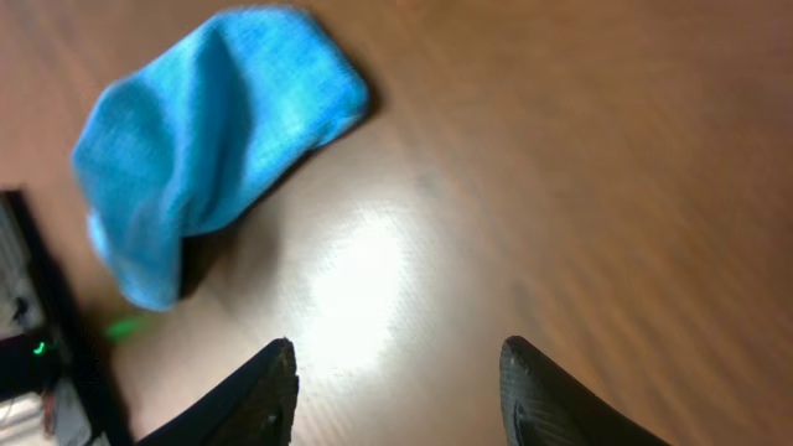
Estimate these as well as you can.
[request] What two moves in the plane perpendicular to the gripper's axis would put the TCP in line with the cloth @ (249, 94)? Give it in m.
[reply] 0.102 m to the left, then 0.035 m up
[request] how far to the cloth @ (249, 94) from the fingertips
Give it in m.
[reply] 0.245 m
